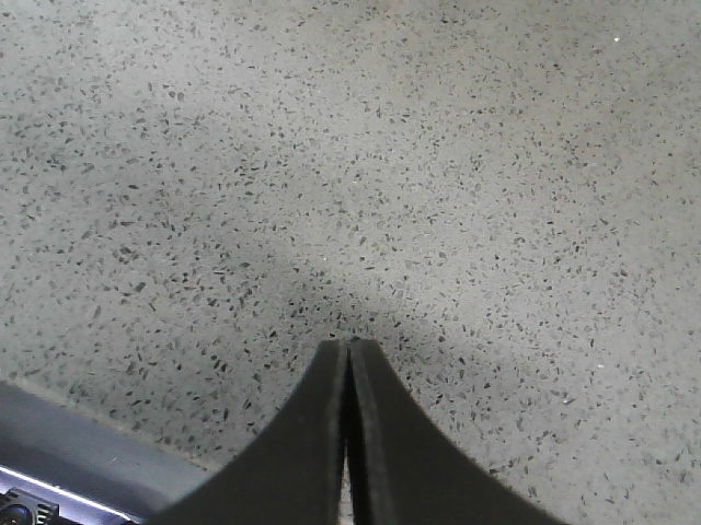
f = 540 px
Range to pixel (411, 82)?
Around 248 millimeters.
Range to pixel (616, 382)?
Around 209 millimeters.
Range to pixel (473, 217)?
Around 226 millimeters.
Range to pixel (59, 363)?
Around 171 millimeters.
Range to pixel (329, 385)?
Around 92 millimeters.
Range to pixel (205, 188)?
Around 205 millimeters.
